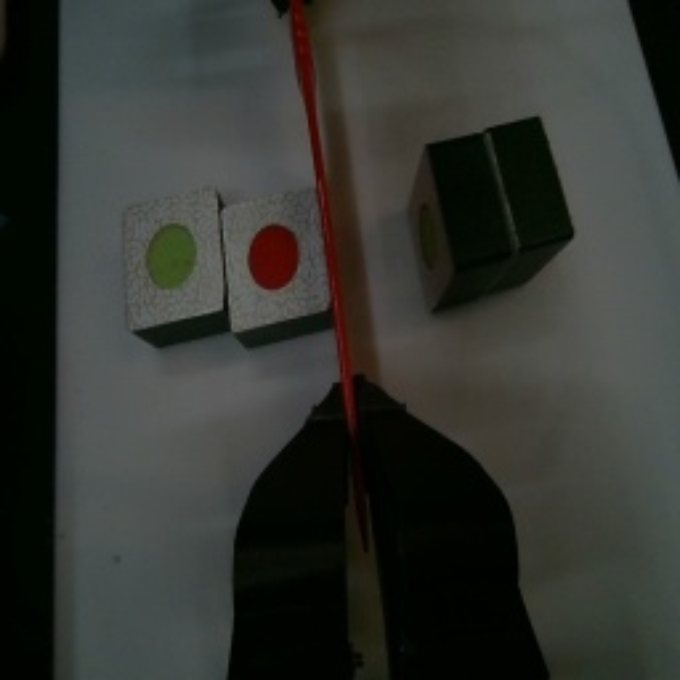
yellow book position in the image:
can't see any yellow book
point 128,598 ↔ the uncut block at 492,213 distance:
15.8 centimetres
